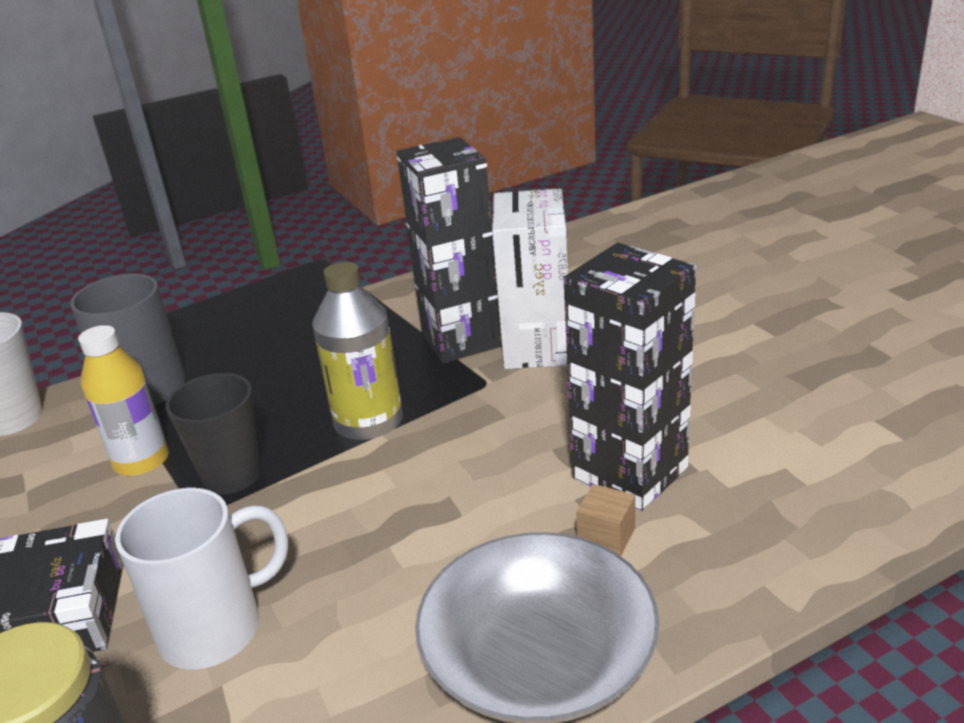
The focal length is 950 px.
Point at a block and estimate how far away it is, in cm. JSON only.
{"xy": [607, 518], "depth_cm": 72.7}
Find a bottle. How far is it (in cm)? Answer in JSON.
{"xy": [120, 404], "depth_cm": 84.0}
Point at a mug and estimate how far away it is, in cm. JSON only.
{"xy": [135, 327], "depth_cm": 92.9}
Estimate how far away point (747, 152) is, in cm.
227.6
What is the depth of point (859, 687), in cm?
154.2
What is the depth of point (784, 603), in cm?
68.8
